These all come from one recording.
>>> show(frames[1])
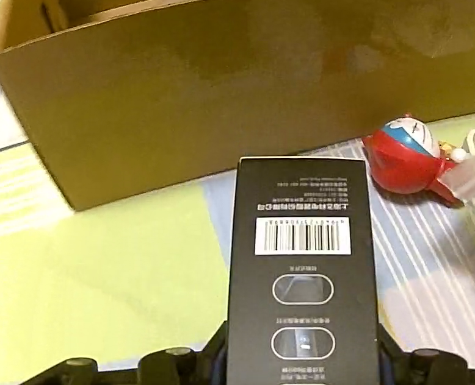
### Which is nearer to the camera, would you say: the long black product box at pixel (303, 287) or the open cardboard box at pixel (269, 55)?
the long black product box

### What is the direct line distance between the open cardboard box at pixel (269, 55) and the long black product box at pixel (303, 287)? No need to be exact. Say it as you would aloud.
thirteen centimetres

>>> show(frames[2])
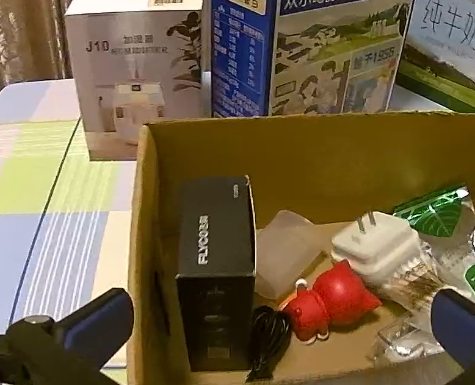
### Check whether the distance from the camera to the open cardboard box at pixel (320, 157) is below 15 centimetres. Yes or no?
no

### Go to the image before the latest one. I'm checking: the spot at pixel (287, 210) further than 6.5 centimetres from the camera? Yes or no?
yes

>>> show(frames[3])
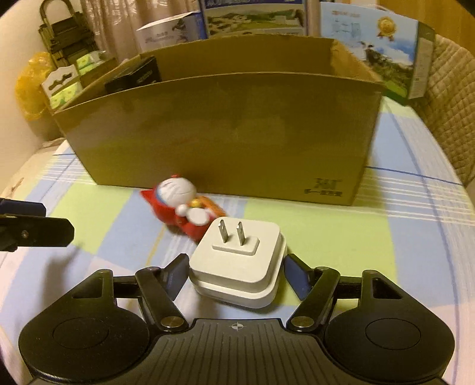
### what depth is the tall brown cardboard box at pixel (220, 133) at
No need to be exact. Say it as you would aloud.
seventeen centimetres

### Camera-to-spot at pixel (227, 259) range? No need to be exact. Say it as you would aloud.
thirteen centimetres

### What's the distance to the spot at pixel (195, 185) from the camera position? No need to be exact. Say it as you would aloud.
twenty-three centimetres

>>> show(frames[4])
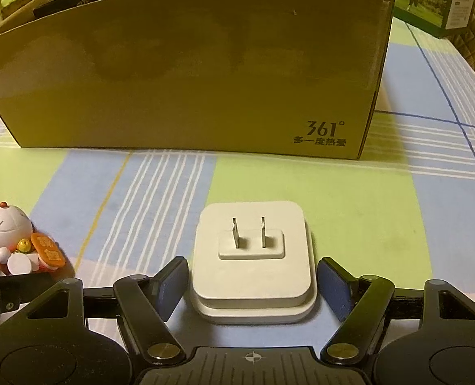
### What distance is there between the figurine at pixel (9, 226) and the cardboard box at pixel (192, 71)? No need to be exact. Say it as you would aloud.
fifteen centimetres

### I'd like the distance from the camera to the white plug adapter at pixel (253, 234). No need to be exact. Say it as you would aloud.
thirteen centimetres

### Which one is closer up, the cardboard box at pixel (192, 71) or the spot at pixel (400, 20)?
the cardboard box at pixel (192, 71)

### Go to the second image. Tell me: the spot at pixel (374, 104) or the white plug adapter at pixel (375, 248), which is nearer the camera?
the white plug adapter at pixel (375, 248)

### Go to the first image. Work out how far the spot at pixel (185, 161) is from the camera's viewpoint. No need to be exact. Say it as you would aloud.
twenty-six centimetres

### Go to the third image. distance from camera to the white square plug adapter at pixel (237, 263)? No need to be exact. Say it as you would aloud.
twelve centimetres

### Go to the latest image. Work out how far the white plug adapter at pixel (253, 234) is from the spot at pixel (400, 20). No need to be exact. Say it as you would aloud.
forty-nine centimetres

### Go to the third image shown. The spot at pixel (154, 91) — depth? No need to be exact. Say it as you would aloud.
fifteen centimetres

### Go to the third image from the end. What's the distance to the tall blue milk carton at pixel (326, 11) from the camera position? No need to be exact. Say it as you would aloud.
forty centimetres

